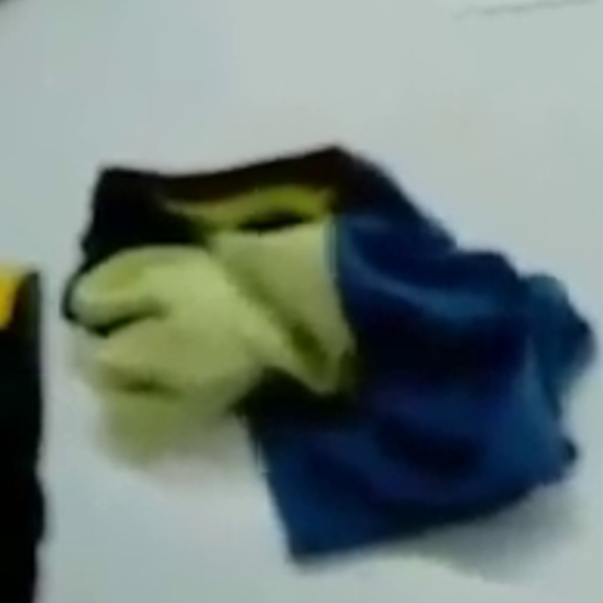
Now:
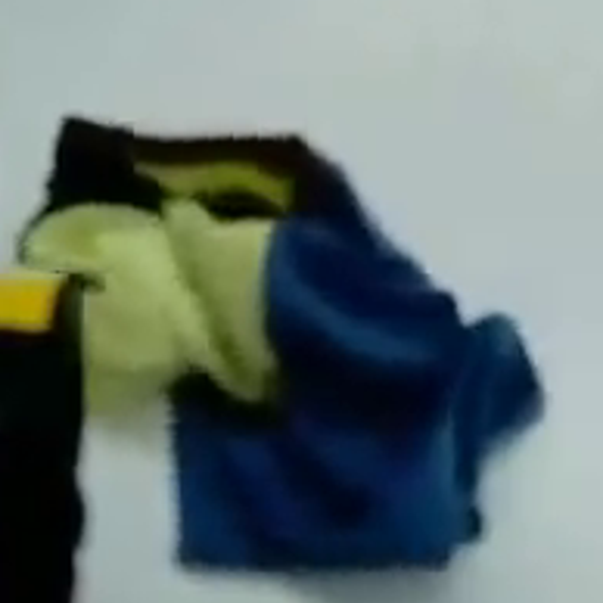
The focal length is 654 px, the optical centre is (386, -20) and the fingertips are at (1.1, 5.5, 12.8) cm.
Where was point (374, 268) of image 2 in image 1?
[432, 244]
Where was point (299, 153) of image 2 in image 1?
[338, 160]
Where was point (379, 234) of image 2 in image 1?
[430, 216]
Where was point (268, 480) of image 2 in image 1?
[361, 458]
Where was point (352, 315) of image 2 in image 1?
[421, 286]
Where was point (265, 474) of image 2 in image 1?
[357, 454]
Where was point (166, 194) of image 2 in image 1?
[207, 227]
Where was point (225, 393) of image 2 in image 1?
[304, 388]
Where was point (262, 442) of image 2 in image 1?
[347, 428]
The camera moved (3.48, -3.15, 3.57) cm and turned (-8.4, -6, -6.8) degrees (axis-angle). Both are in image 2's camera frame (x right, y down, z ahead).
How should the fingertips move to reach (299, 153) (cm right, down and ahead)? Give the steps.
Match in image 1: (338, 160)
Lens distortion: small
With the camera's turn undone = (338, 160) rotated by (8.4, 6, 6.8) degrees = (392, 57)
Shift in y = 57 − 153 = -96 px
Pixels from centre = 57 − (-20) = 77 px
Depth = (focal length × move down − pixels from centre × move ahead) / shift = (654 × (-3.15) − 77 × 3.57) / (-96) = (-2060.1 − 274.89) / (-96) = -2334.99 / (-96) = 24.3 cm
Right of the camera ≈ -3.3 cm
Down from the camera ≈ 6.7 cm
From the fingertips = (right, down, depth) − fingertips = (-3.3, 6.7, 24.3) − (1.1, 5.5, 12.8) = (-4.4, 1.2, 11.5) cm
Would closing now pinch that exact spot? no
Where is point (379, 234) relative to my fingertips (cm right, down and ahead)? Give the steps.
Match in image 1: (430, 216)
Lens distortion: large, but it mostly cancels out here
With the camera's turn undone = (430, 216) rotated by (8.4, 6, 6.8) degrees = (474, 122)
Shift in y = 122 − 234 = -112 px
Pixels from centre = 122 − (-20) = 142 px
Depth = (focal length × move down − pixels from centre × move ahead) / shift = (654 × (-3.15) − 142 × 3.57) / (-112) = (-2060.1 − 506.94) / (-112) = -2567.04 / (-112) = 22.9 cm
Right of the camera ≈ -0.2 cm
Down from the camera ≈ 9.4 cm
From the fingertips = (right, down, depth) − fingertips = (-0.2, 9.4, 22.9) − (1.1, 5.5, 12.8) = (-1.3, 3.9, 10.1) cm
Would closing now pinch that exact spot? no
